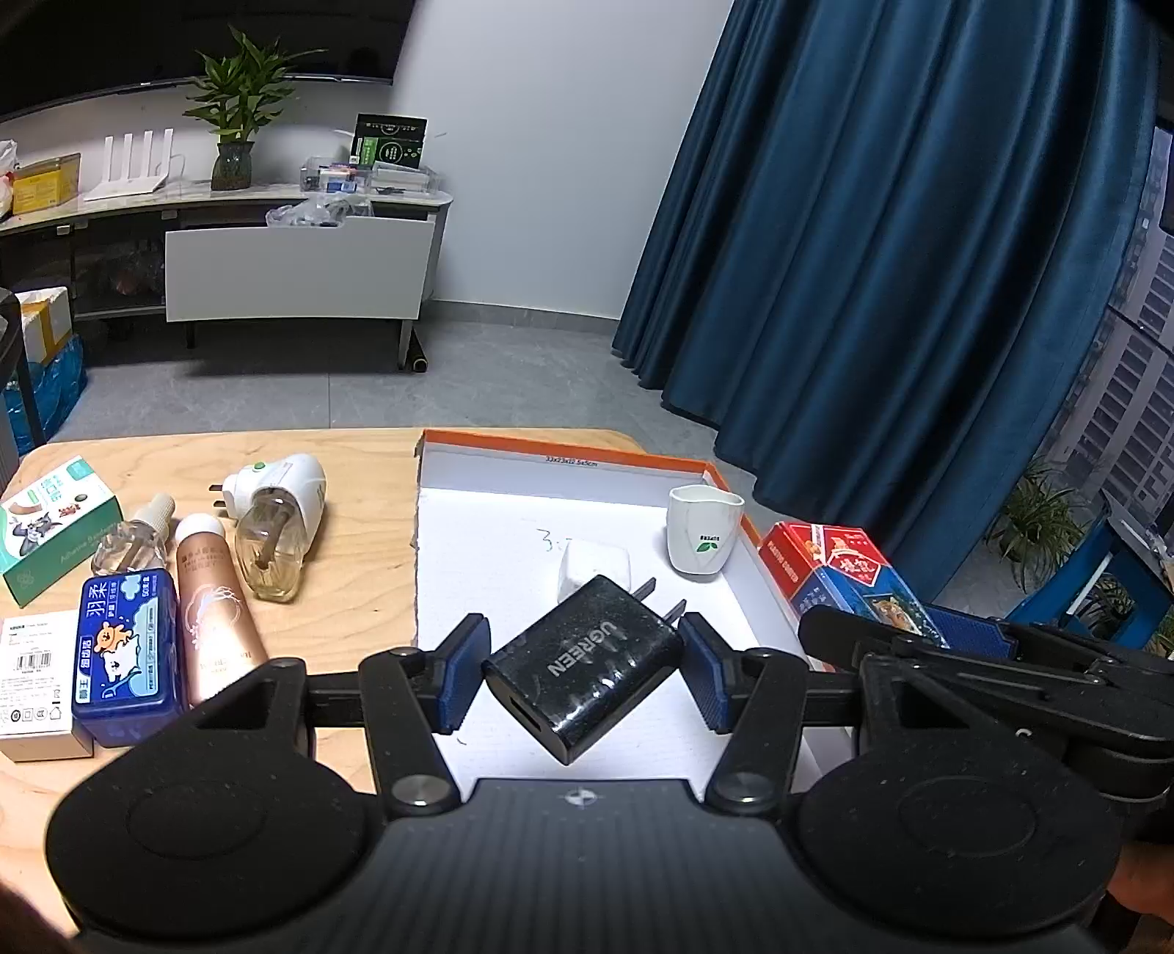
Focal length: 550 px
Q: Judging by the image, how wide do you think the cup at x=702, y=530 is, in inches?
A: Roughly 1.9 in.
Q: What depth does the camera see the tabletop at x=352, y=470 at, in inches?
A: Roughly 14.8 in.
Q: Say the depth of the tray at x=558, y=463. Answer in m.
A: Roughly 0.394 m.
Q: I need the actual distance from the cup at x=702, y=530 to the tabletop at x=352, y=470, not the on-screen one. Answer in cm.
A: Roughly 25.2 cm.
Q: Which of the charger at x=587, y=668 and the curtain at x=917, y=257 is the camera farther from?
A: The curtain.
